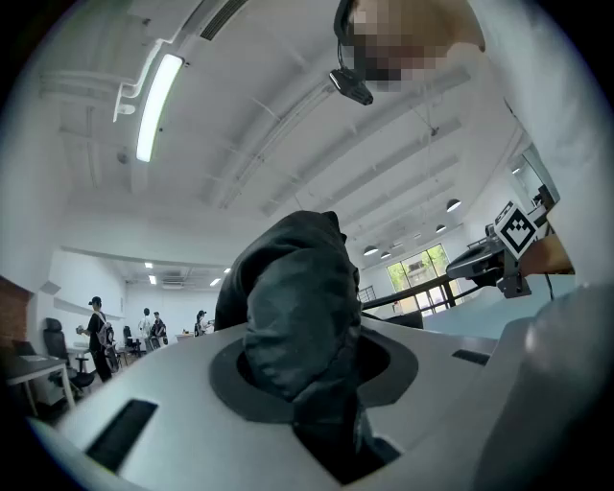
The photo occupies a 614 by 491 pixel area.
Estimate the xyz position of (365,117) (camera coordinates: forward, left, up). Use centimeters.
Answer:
(196.8, -100.0, 223.6)

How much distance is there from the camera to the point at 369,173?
3505 millimetres

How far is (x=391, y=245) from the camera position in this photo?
671.2cm

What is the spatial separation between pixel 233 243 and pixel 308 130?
246.4cm

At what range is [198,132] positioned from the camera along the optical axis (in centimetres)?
138.3

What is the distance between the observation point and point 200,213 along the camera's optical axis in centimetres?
235.1

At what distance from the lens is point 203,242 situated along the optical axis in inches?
88.15

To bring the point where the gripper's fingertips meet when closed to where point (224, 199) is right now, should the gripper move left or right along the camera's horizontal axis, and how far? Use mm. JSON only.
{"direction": "left", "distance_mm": 1643}

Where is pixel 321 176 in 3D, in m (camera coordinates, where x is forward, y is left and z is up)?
(3.234, -0.324, 1.594)

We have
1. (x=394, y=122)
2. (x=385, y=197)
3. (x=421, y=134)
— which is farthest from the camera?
(x=385, y=197)

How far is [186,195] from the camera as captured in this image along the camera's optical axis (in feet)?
7.168

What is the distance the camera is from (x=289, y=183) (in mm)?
3041

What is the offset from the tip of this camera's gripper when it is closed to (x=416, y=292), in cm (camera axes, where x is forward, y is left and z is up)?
(105.2, -103.2, -40.5)

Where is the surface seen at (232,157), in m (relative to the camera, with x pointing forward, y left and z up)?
(1.942, 1.192, 1.371)

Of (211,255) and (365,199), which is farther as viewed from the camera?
(365,199)

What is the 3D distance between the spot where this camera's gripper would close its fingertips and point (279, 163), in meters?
2.868

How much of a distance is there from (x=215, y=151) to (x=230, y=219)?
143.0 cm

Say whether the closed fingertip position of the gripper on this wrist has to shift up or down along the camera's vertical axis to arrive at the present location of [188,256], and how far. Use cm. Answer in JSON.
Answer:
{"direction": "down", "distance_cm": 14.5}

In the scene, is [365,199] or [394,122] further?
[365,199]

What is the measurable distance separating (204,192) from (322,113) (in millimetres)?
2487

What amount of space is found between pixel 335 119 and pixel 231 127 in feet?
5.250

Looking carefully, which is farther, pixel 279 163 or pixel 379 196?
pixel 379 196

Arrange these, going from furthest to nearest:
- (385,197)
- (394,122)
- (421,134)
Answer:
(385,197) > (421,134) > (394,122)

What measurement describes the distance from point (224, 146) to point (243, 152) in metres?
0.298

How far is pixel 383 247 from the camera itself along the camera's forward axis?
273.43 inches

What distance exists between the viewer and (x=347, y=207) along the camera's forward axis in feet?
15.520

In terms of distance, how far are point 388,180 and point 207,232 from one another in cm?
484.1
